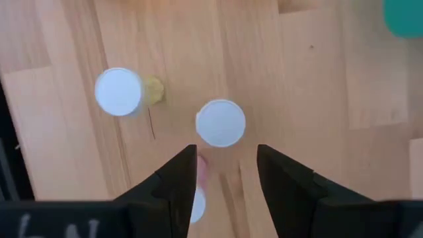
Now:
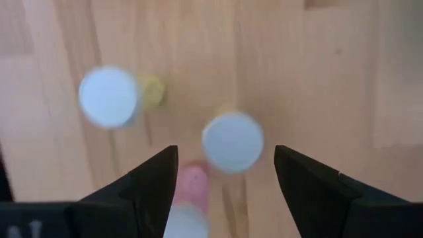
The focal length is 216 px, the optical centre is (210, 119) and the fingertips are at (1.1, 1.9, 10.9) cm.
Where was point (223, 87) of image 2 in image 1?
[214, 85]
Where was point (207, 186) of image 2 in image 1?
[206, 174]
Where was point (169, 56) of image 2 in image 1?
[166, 60]
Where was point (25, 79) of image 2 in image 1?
[43, 89]
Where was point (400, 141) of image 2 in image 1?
[373, 123]
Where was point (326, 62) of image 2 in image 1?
[303, 58]
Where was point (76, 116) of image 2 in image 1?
[88, 118]
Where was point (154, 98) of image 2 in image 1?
[155, 96]
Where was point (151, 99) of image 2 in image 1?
[152, 96]
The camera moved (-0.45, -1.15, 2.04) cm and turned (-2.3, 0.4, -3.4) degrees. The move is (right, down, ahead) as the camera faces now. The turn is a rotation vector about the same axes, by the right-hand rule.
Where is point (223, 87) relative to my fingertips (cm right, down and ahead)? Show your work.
Match in image 1: (214, 85)
Lens distortion: small
With the camera's turn undone = (214, 85) rotated by (2.3, -0.4, 3.4) degrees = (215, 76)
Disparity in y = 76 − 87 = -11 px
Pixels from centre = 76 − 119 = -43 px
Depth = (focal length × move down − pixels from centre × move ahead) ÷ disparity = (216 × (-1.15) − (-43) × 2.04) ÷ (-11) = (-248.4 − (-87.72)) ÷ (-11) = -160.68 ÷ (-11) = 14.6 cm
Right of the camera = (x − centre x) × depth ÷ focal length = (223 − 210) × 14.6 ÷ 216 = 0.9 cm
Down from the camera = (y − centre y) × depth ÷ focal length = (87 − 119) × 14.6 ÷ 216 = -2.2 cm
From the fingertips = (right, down, depth) − fingertips = (0.9, -2.2, 14.6) − (1.1, 1.9, 10.9) = (-0.2, -4.1, 3.7) cm
Would the fingertips close on that exact spot? no
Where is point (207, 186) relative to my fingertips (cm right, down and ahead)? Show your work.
Match in image 1: (206, 174)
Lens distortion: small
With the camera's turn undone = (206, 174) rotated by (2.3, -0.4, 3.4) degrees = (202, 164)
Disparity in y = 164 − 186 = -22 px
Pixels from centre = 164 − 119 = 45 px
Depth = (focal length × move down − pixels from centre × move ahead) ÷ disparity = (216 × (-1.15) − 45 × 2.04) ÷ (-22) = (-248.4 − 91.8) ÷ (-22) = -340.2 ÷ (-22) = 15.5 cm
Right of the camera = (x − centre x) × depth ÷ focal length = (207 − 210) × 15.5 ÷ 216 = -0.2 cm
Down from the camera = (y − centre y) × depth ÷ focal length = (186 − 119) × 15.5 ÷ 216 = 4.8 cm
From the fingertips = (right, down, depth) − fingertips = (-0.2, 4.8, 15.5) − (1.1, 1.9, 10.9) = (-1.3, 2.9, 4.6) cm
Would the fingertips close on that exact spot? no
